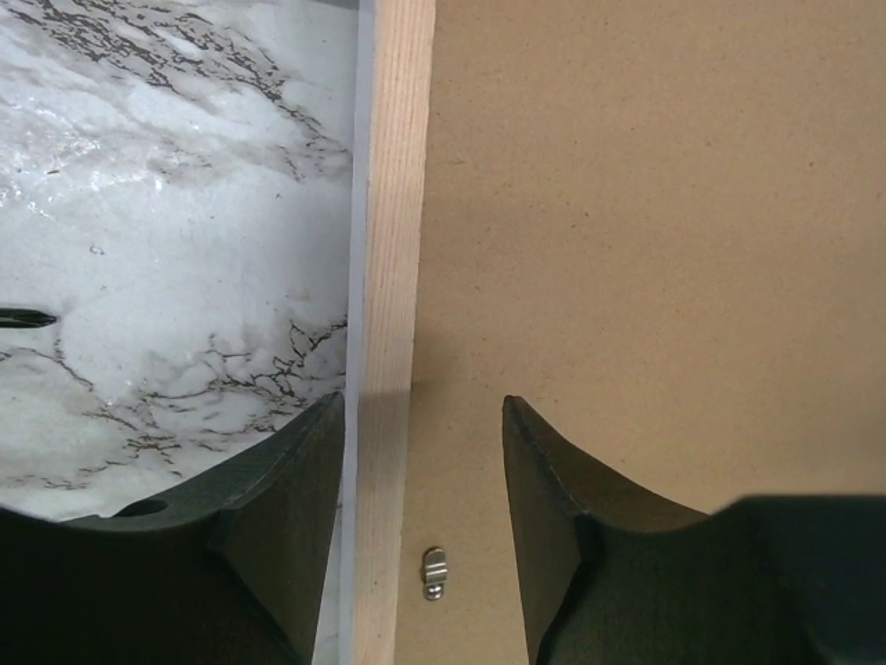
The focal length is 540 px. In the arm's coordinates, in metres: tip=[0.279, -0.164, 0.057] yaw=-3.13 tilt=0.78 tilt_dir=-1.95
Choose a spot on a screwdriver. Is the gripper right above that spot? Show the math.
Screwdriver: at (14, 317)
Going straight down, the gripper lands at: (409, 396)
Error right in the image ~ -0.104 m
Error up in the image ~ 0.025 m
Image right, in the arm's axes = (cos(yaw), sin(yaw)) = (cos(-3.13), sin(-3.13)) = (-1.000, -0.012)
Image up, in the arm's axes = (-sin(yaw), cos(yaw)) = (0.012, -1.000)
Move = error right * image right + error up * image up = -0.104 * (-1.000, -0.012) + 0.025 * (0.012, -1.000) = (0.104, -0.024) m
Goal = tip + move = (0.279, -0.164) + (0.104, -0.024) = (0.383, -0.188) m
Length of the move = sqrt(0.104**2 + (-0.024)**2) = 0.107 m
Lined up (within 0.02 m)? 0.107 >= 0.02, so no
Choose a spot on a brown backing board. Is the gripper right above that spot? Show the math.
Brown backing board: at (654, 222)
Going straight down, the gripper lands at: (409, 396)
Error right in the image ~ 0.087 m
Error up in the image ~ 0.052 m
Image right, in the arm's axes = (cos(yaw), sin(yaw)) = (cos(-3.13), sin(-3.13)) = (-1.000, -0.012)
Image up, in the arm's axes = (-sin(yaw), cos(yaw)) = (0.012, -1.000)
Move = error right * image right + error up * image up = 0.087 * (-1.000, -0.012) + 0.052 * (0.012, -1.000) = (-0.086, -0.053) m
Goal = tip + move = (0.279, -0.164) + (-0.086, -0.053) = (0.193, -0.217) m
Length of the move = sqrt((-0.086)**2 + (-0.053)**2) = 0.101 m
Lined up (within 0.02 m)? 0.101 >= 0.02, so no
